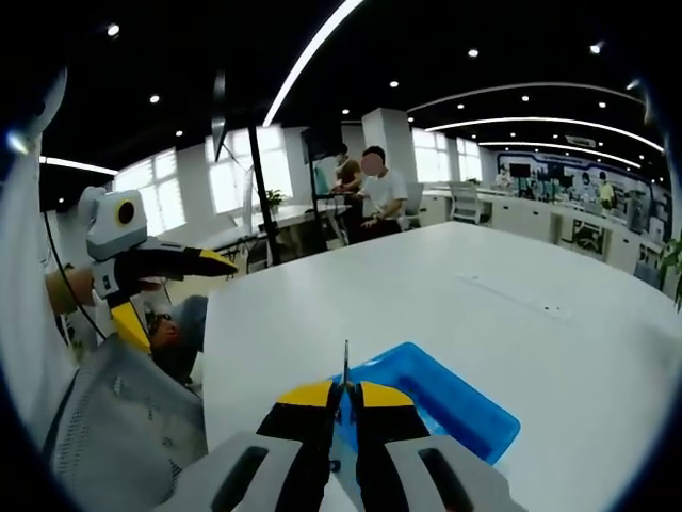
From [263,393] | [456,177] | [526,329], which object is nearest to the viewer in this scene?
[263,393]

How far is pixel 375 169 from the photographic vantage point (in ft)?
5.937

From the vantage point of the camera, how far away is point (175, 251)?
7.84 inches

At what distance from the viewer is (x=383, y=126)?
311.7 centimetres

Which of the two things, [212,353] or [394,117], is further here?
[394,117]

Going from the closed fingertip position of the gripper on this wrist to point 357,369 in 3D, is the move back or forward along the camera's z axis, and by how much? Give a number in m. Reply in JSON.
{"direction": "forward", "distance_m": 0.095}

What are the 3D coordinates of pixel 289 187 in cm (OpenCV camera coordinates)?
(-105.8, -162.1, 404.8)

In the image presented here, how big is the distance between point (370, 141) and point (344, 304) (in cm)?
394.2

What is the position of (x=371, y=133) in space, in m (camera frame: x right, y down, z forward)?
(0.484, -2.446, 3.461)

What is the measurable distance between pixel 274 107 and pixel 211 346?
3.482 metres

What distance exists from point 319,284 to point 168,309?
0.747 metres

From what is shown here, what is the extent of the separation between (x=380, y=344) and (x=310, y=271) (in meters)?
0.366

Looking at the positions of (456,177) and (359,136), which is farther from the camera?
(456,177)

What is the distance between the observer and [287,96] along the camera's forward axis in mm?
2661

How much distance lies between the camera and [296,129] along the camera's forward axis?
3.754 m

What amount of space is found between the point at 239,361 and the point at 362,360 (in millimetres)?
197

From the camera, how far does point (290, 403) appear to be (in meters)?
0.076

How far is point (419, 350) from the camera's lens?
230mm

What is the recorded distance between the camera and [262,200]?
32.44 inches

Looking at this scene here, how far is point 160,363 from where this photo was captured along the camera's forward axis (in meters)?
0.594

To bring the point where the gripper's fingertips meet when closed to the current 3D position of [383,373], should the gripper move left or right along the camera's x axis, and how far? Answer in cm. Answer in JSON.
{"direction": "right", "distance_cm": 4.1}

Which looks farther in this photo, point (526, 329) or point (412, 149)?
point (412, 149)

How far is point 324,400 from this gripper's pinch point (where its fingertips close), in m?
0.048

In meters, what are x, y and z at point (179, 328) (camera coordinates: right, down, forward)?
(-0.671, 0.231, 0.719)

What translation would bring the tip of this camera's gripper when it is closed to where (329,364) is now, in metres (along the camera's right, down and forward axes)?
(-0.024, 0.069, 0.174)

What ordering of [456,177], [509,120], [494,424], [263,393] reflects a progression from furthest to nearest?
[456,177]
[509,120]
[263,393]
[494,424]

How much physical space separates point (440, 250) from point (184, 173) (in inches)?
172.54
